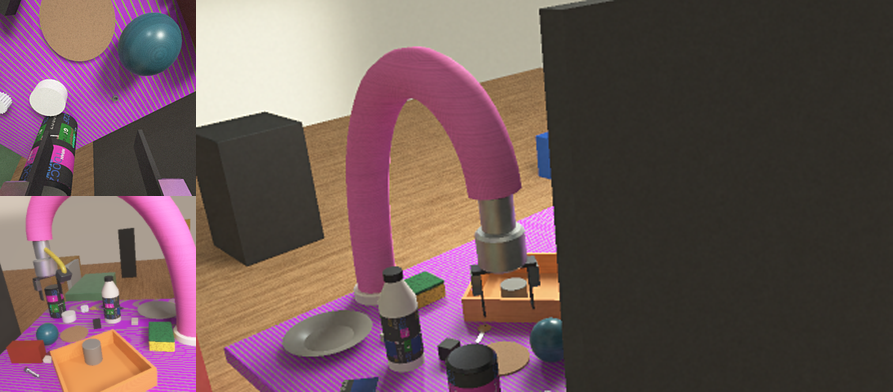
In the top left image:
the coaster located at column 77, row 27 or the cylinder located at column 49, row 97 nearer to camera
[A] the coaster
[B] the cylinder
Answer: A
Estimate, in the real 3D scene, the distance from the coaster located at column 77, row 27 to the can located at column 61, row 154.
[A] 16.4 centimetres
[B] 8.4 centimetres
Answer: A
How far away does pixel column 183, row 39 sit from the point where this was shot?
[A] 120.2 centimetres
[B] 64.8 centimetres
[C] 35.0 centimetres
[D] 18.9 centimetres
Answer: D
What distance is the nut located at column 115, row 99 from the camera at?
[A] 23.5 centimetres
[B] 11.3 centimetres
[C] 2.6 centimetres
[D] 5.4 centimetres
Answer: A
Where along the depth axis is the can located at column 61, row 154, counting from the camera?
[A] 17.9 centimetres
[B] 29.6 centimetres
[C] 81.1 centimetres
[D] 49.0 centimetres
Answer: A
In this picture, how far from the camera is the ball located at column 149, row 44?
[A] 12.7 centimetres
[B] 25.8 centimetres
Answer: A
How far is the nut located at column 115, row 99 from the cylinder located at column 49, row 97?
[A] 19.8 centimetres
[B] 10.8 centimetres
Answer: B
